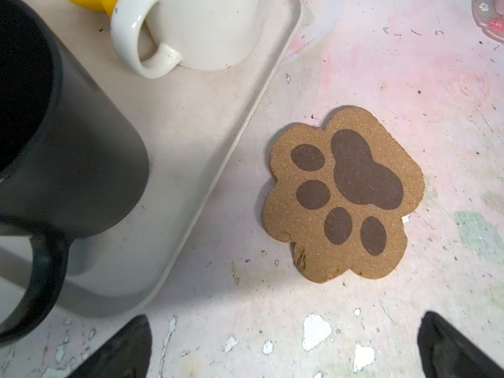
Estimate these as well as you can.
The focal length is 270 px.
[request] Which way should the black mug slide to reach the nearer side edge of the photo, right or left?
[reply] Left
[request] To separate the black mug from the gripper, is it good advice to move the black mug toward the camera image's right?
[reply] No
